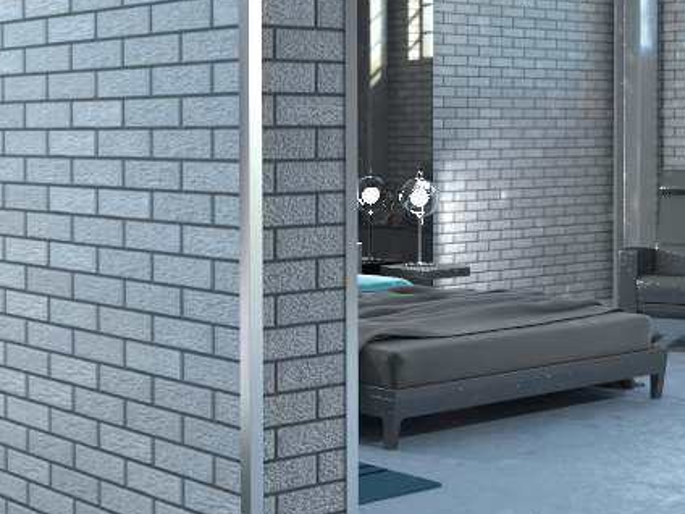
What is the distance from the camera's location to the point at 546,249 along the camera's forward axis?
1065 cm

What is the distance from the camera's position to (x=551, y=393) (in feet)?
24.8

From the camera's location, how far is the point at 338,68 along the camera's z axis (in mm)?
3172

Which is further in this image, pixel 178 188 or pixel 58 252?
pixel 58 252

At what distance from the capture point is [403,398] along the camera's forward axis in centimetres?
618

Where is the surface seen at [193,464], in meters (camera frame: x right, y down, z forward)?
(-0.34, 0.47, 3.24)

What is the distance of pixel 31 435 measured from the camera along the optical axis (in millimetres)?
3778

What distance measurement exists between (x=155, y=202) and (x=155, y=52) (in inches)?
13.6

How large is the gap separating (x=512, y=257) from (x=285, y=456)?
739 cm

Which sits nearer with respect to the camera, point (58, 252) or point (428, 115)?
point (58, 252)

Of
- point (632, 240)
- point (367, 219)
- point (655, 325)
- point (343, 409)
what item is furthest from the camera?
point (632, 240)

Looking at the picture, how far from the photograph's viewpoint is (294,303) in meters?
3.13

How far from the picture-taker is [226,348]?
123 inches

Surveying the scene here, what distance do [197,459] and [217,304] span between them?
0.36 m

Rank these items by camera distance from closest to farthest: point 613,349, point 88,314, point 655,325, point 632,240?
1. point 88,314
2. point 613,349
3. point 655,325
4. point 632,240

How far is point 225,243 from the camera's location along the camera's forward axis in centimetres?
310

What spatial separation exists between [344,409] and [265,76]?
0.77m

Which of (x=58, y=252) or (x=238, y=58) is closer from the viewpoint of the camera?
(x=238, y=58)

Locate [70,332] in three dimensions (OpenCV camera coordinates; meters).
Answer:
(-0.69, 0.19, 3.60)

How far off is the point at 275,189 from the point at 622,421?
4.17m

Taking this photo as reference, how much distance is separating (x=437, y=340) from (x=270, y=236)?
11.5 feet

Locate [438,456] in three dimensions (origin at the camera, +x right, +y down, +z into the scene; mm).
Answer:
(397, 830, 6099)

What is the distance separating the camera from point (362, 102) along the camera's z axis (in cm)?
913
